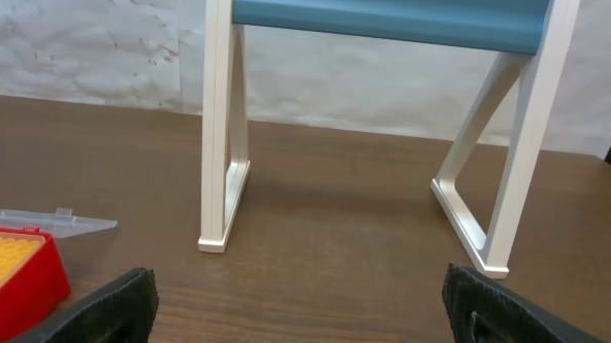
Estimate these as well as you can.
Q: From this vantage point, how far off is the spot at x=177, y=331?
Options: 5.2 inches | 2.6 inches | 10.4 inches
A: 10.4 inches
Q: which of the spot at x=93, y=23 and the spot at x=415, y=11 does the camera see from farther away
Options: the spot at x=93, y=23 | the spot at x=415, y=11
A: the spot at x=93, y=23
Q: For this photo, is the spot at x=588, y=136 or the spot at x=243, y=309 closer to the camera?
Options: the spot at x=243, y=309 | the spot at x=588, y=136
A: the spot at x=243, y=309
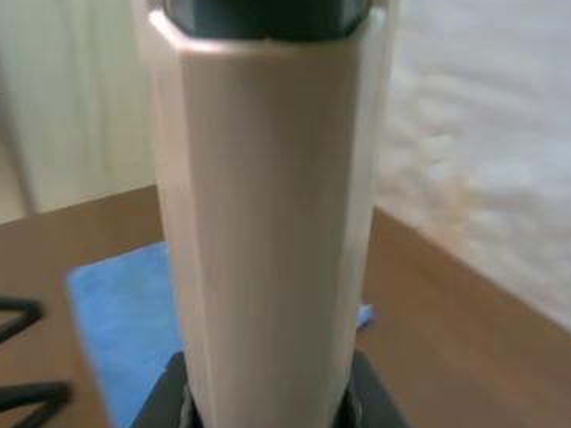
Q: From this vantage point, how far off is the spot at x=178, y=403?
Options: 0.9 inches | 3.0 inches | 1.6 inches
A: 3.0 inches
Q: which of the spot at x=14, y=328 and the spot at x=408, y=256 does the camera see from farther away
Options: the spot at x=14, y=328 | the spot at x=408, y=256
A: the spot at x=408, y=256
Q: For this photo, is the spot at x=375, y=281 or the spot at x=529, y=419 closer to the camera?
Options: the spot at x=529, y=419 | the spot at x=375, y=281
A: the spot at x=529, y=419
